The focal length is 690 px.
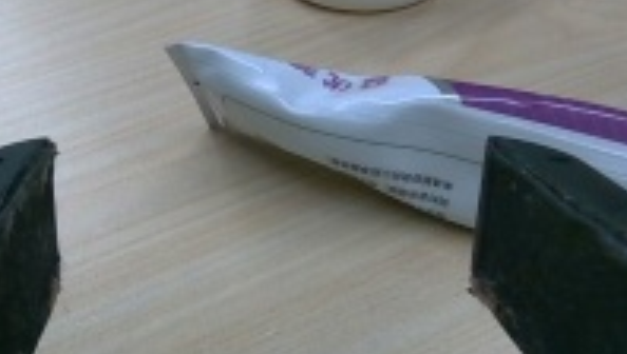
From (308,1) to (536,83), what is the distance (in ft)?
0.319

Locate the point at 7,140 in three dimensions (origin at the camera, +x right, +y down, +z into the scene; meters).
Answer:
(-0.098, -0.011, 0.208)

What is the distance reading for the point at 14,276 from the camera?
0.079 meters

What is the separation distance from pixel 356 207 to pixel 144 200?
5.8 cm

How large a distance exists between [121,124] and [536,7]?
0.167 m

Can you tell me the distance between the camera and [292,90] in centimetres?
17.4

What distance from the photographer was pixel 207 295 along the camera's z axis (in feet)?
0.533

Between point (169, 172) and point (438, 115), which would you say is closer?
point (438, 115)

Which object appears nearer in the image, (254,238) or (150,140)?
(254,238)

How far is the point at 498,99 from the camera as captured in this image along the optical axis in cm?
16.7

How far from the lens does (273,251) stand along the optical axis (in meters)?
0.174

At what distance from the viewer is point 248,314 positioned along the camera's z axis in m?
0.159

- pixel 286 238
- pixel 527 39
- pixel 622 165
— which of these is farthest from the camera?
pixel 527 39

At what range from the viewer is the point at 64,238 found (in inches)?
6.91

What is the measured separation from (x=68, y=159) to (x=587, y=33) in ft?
0.619

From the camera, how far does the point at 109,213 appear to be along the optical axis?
7.20 inches

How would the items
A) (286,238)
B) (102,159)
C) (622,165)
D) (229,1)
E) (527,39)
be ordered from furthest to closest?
(229,1)
(527,39)
(102,159)
(286,238)
(622,165)

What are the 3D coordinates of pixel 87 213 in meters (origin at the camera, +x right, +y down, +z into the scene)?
(-0.062, 0.010, 0.183)

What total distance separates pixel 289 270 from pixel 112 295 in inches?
1.70

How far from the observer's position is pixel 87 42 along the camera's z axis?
0.842 ft

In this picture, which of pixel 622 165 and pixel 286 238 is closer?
pixel 622 165

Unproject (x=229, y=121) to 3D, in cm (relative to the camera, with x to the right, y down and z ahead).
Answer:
(-2.4, -1.6, 19.4)

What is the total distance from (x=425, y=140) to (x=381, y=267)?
3.2cm
